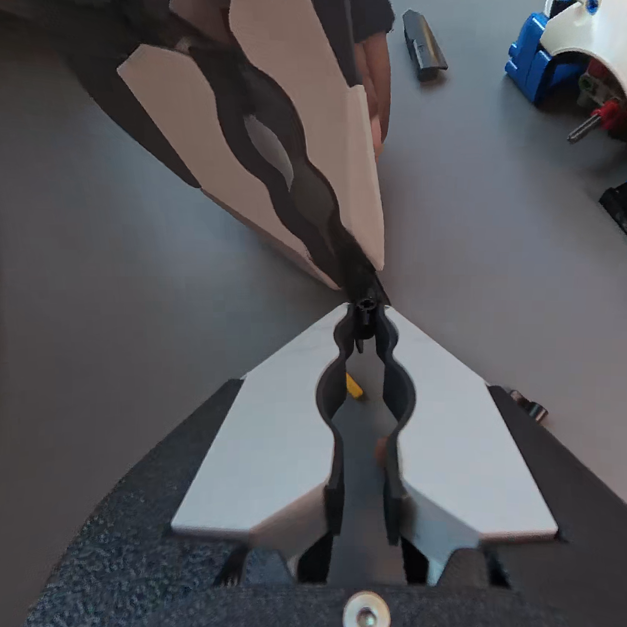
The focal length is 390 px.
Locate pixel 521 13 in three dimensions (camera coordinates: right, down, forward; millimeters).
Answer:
(109, -151, 198)

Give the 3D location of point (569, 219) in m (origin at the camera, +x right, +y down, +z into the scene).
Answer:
(0.113, -0.041, 0.159)

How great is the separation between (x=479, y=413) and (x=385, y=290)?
9.3 centimetres

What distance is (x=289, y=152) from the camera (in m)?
0.20

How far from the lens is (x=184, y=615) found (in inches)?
1.96

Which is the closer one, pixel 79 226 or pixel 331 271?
pixel 331 271

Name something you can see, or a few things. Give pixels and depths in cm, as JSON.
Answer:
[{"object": "small black connector", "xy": [365, 316], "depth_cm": 13.6}]

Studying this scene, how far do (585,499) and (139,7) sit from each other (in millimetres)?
172

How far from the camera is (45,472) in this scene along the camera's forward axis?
0.590 ft

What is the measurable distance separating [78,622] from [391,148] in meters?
0.20

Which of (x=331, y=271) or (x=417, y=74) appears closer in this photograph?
(x=331, y=271)

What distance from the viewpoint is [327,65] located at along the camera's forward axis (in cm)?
12.3

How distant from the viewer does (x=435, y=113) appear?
19.2 cm

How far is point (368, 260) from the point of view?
0.15 m

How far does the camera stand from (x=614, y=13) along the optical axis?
0.13 m

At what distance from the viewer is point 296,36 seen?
122 mm

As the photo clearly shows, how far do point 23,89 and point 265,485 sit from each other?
28.7 centimetres
